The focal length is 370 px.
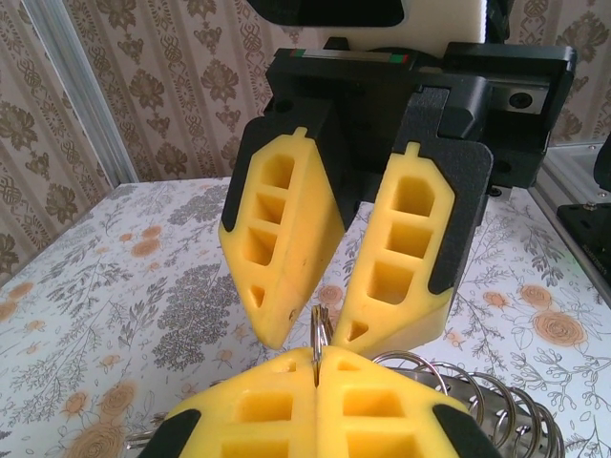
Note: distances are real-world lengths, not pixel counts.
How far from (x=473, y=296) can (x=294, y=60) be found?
12.66 inches

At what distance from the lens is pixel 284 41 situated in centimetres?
59.5

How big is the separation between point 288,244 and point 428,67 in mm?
69

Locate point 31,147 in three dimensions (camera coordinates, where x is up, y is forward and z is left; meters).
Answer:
(0.131, 0.587, 0.442)

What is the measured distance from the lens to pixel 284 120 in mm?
121

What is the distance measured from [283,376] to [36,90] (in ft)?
2.40

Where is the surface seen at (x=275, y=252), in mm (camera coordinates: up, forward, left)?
(-7, 111, 10)

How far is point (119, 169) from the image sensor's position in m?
0.76

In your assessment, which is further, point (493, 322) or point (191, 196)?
point (191, 196)

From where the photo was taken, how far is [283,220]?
11.2cm

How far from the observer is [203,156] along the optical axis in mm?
734

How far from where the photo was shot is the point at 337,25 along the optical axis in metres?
0.11

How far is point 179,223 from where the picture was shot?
571 millimetres

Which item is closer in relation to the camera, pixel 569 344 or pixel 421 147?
pixel 421 147

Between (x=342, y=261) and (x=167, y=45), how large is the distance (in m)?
0.48

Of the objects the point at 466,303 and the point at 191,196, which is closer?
the point at 466,303

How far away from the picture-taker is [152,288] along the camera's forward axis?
448 mm

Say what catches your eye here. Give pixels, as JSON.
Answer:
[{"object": "thin silvery keyring", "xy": [317, 330]}]
